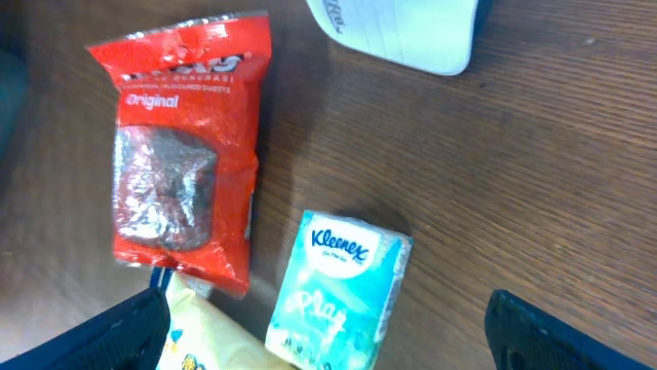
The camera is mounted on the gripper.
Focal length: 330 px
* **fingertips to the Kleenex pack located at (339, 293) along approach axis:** 4.6 centimetres
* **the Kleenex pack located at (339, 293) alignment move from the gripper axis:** Right 0.6 centimetres, down 3.7 centimetres
